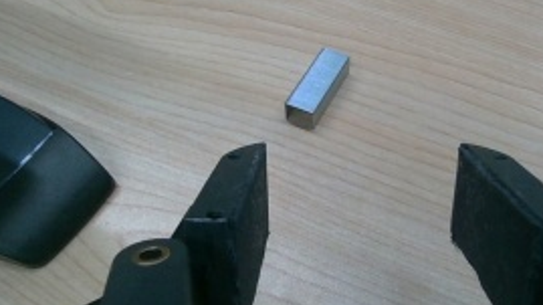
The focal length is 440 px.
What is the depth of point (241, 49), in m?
0.201
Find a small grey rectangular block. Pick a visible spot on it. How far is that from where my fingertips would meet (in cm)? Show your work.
Where the fingertips would meet: at (358, 174), depth: about 11.2 cm
Small grey rectangular block: at (307, 102), depth: about 17.0 cm
Forward = object depth - fingertip depth = 17.0 - 11.2 = 5.8 cm
Right of the fingertips: about -1.5 cm
Down from the fingertips: about -2.5 cm
Distance = sqrt(forward^2 + right^2 + down^2) = sqrt(5.8^2 + (-1.5)^2 + (-2.5)^2) = 6.5 cm
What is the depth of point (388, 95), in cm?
18.5
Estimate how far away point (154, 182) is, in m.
0.161
